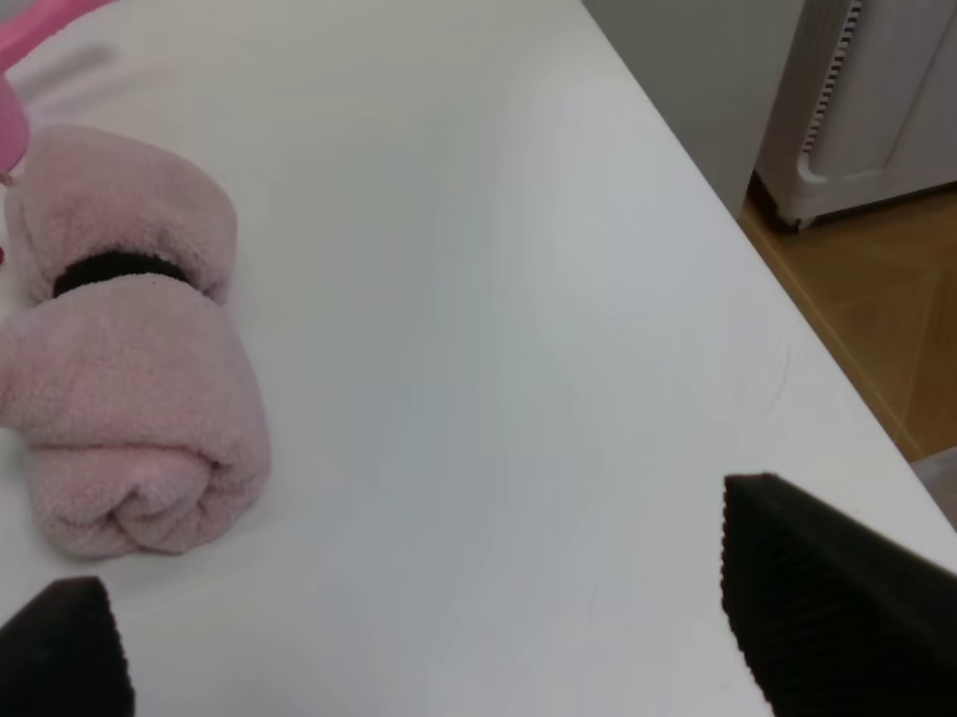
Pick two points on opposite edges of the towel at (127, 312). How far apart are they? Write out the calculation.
Actual size ≈ 18.2 cm
Edges: (117, 137), (141, 549)
Apparent size = √((141 − 117)² + (549 − 137)²) = 413 px
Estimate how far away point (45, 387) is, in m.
0.319
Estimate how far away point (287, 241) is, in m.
0.454
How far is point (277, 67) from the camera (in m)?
0.537
